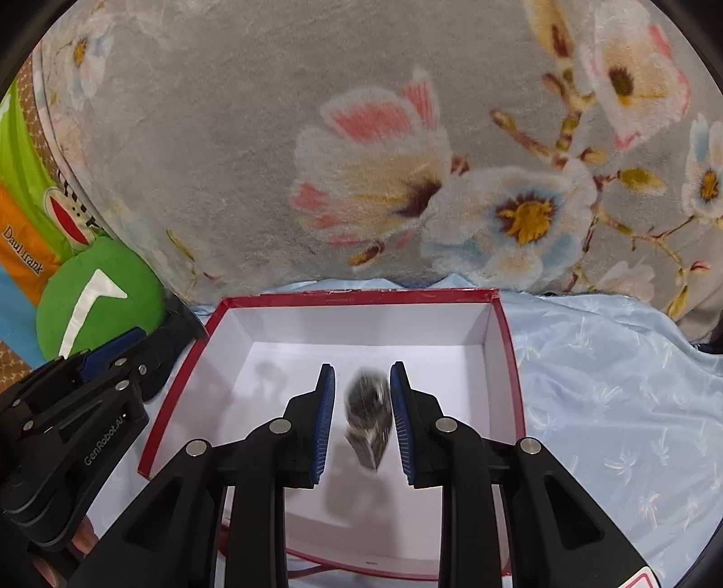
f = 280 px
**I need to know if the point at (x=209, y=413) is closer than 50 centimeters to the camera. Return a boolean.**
true

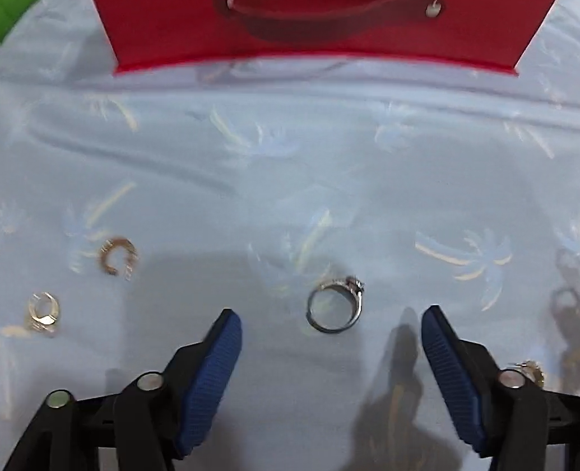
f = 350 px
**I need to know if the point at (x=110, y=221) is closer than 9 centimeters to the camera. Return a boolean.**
false

